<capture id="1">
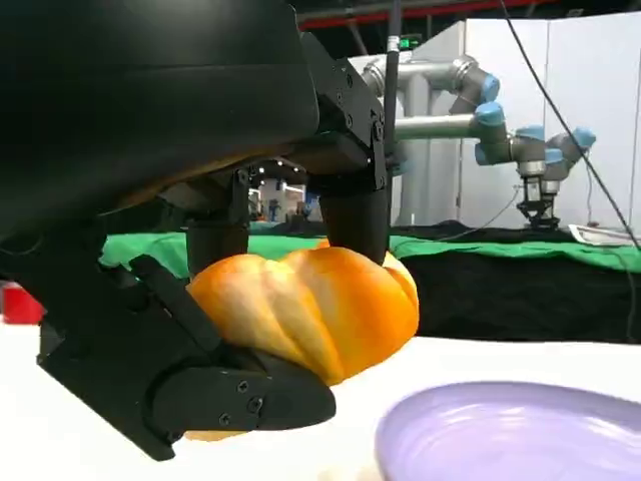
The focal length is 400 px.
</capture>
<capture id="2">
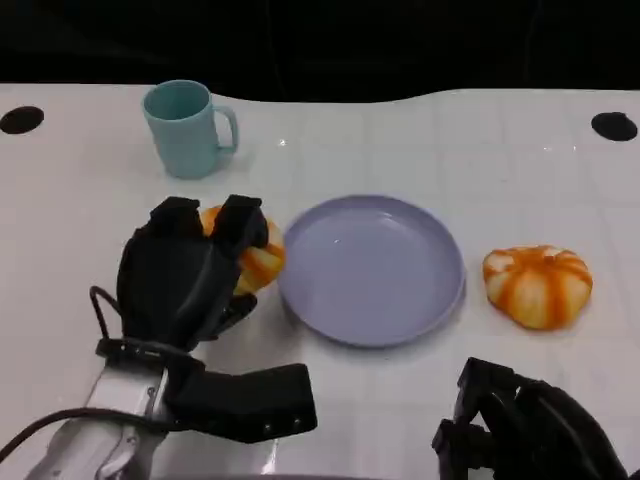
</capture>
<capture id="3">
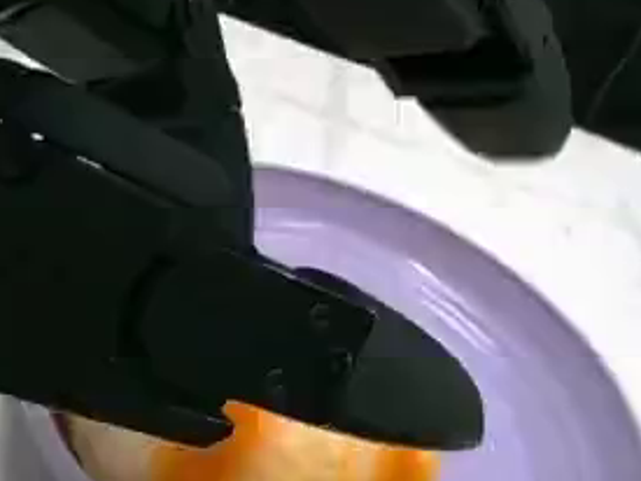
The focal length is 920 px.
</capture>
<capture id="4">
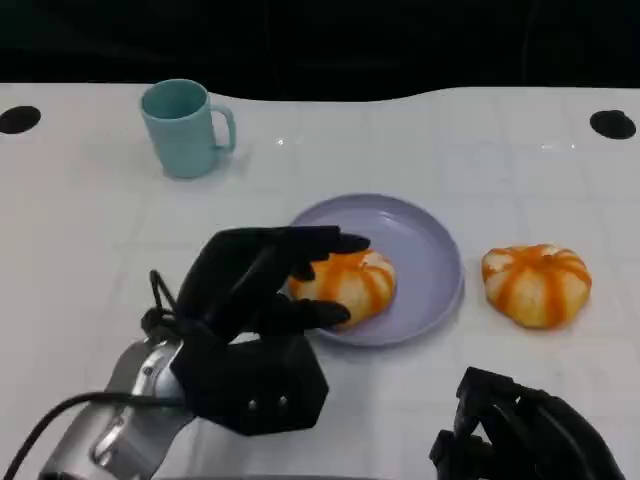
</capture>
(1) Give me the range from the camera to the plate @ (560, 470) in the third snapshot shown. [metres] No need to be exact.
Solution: Around 0.30 m.
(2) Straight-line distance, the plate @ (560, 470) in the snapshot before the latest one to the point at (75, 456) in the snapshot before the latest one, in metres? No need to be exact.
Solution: That's roughly 0.15 m.
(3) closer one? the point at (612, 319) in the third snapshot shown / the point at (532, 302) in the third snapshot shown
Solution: It looks like the point at (532, 302) in the third snapshot shown is nearer.
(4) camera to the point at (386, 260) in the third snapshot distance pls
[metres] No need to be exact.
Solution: Roughly 0.36 m.
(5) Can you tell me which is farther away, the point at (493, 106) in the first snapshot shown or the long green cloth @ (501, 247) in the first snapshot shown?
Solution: the point at (493, 106) in the first snapshot shown
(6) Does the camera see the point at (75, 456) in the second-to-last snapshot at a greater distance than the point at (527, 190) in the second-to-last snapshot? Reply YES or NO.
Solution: NO
